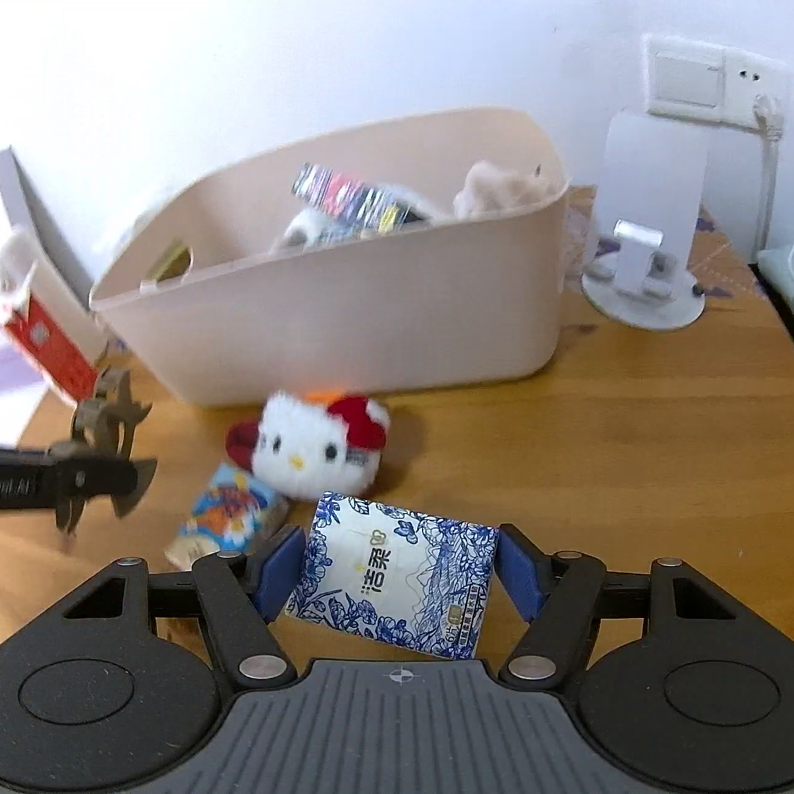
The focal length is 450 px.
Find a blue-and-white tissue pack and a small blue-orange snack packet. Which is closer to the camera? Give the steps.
Blue-and-white tissue pack: at (397, 575), depth: about 11.4 cm
Small blue-orange snack packet: at (233, 513), depth: about 18.0 cm
Depths: 11.4 < 18.0
Answer: blue-and-white tissue pack
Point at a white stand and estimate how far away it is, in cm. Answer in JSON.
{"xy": [642, 269], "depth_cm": 19.3}
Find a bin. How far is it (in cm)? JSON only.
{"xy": [342, 324], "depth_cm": 18.3}
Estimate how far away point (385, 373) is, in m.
0.21
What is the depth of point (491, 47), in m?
0.26
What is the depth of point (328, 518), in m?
0.12
